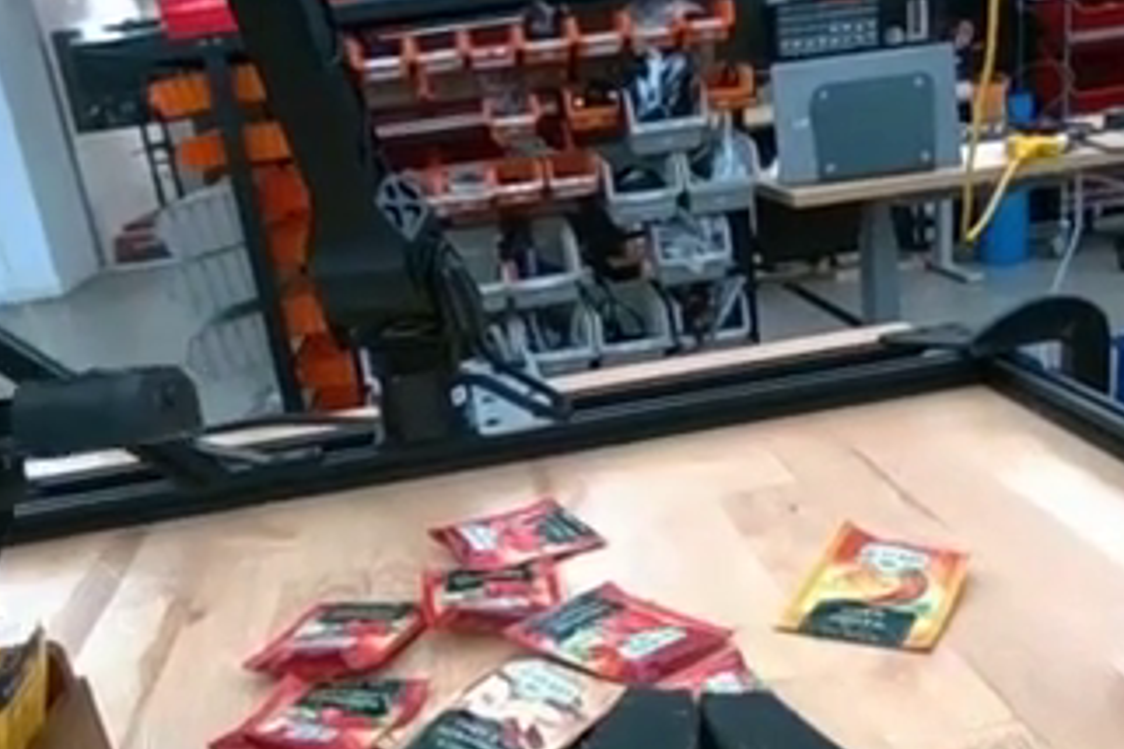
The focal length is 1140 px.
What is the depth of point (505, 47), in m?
2.14
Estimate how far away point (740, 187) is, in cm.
216.0
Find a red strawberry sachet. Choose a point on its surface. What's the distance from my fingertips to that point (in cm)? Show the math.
Where the fingertips would meet: at (689, 713), depth ~ 10.9 cm
Red strawberry sachet: at (530, 533), depth ~ 59.3 cm
Forward = object depth - fingertip depth = 59.3 - 10.9 = 48.4 cm
Right of the fingertips ~ -3.6 cm
Down from the fingertips ~ -1.1 cm
Total distance = sqrt(forward**2 + right**2 + down**2) = sqrt(48.4**2 + (-3.6)**2 + (-1.1)**2) = 48.5 cm
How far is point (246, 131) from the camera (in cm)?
241.5
